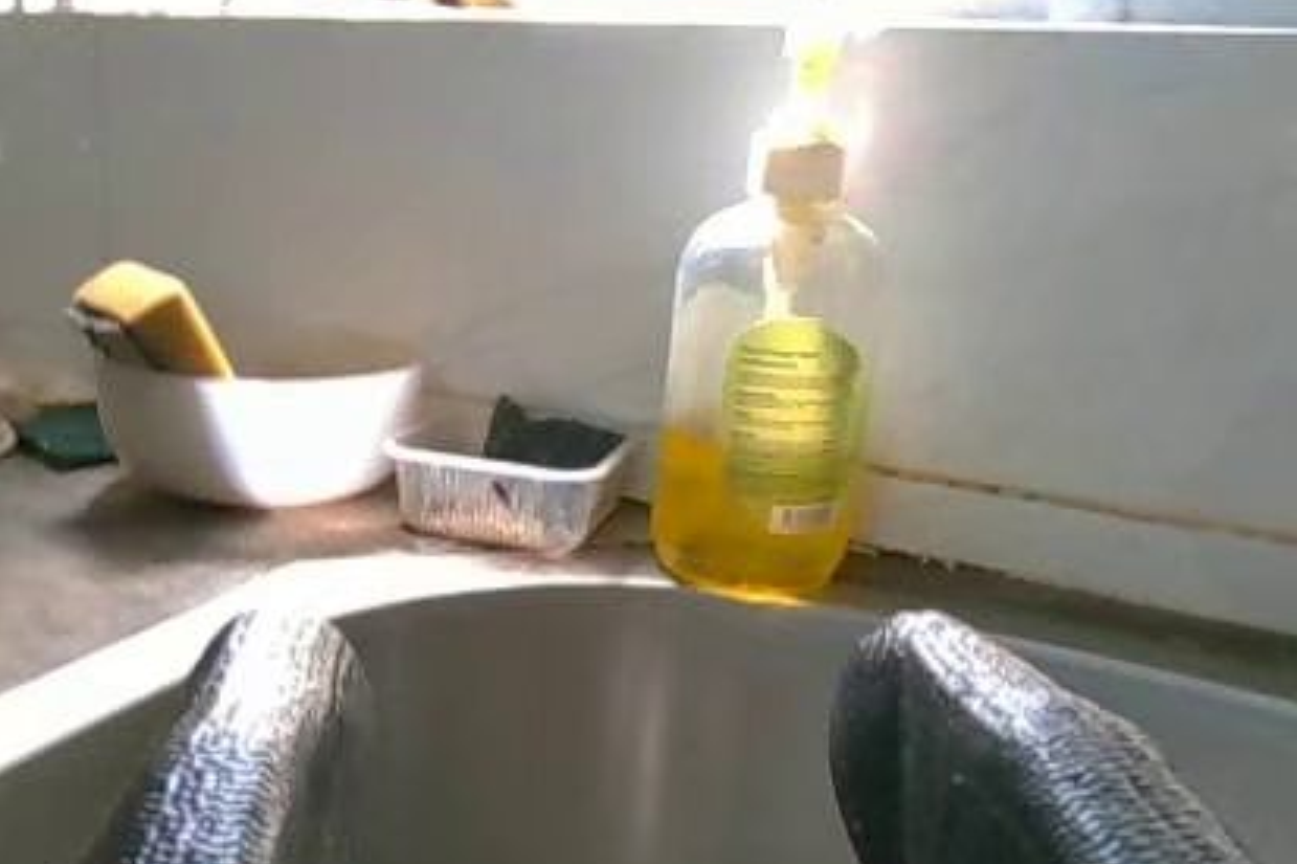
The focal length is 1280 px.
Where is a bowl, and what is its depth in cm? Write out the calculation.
Location: (277, 435)
Opposite edges: (102, 416), (412, 416)
Span in pixels = 412 − 102 = 310 px
Real span ≈ 11.8 cm
Distance = focal length × real span ÷ span in pixels = 1280 × 11.8 ÷ 310 = 48.7 cm
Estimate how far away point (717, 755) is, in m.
0.441
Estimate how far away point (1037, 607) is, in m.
0.431
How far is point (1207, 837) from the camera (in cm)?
6.7
